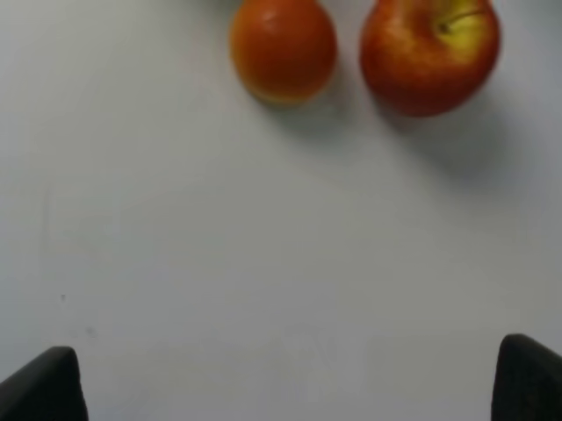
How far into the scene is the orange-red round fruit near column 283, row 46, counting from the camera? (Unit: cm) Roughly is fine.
Roughly 29cm.
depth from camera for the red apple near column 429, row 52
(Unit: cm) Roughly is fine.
Depth: 29cm.
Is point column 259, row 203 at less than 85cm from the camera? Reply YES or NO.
YES
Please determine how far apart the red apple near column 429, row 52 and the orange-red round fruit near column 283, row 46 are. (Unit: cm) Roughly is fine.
I'd say 8cm.
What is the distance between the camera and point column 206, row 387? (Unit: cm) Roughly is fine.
Roughly 35cm from the viewpoint.
